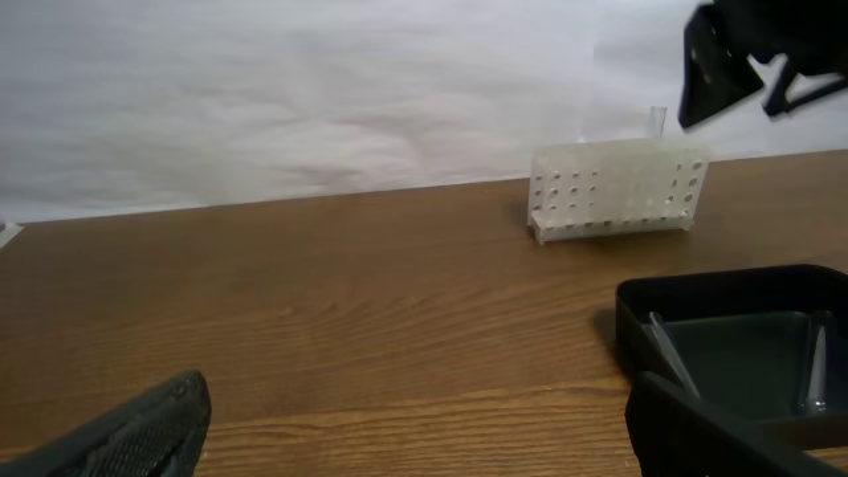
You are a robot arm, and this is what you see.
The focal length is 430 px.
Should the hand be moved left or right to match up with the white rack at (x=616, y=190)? Right, that's it.
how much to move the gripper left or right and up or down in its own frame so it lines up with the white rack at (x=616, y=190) It's 0.193 meters to the right and 0.084 meters down.
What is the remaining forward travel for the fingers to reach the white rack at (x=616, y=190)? 0.378 meters or so.
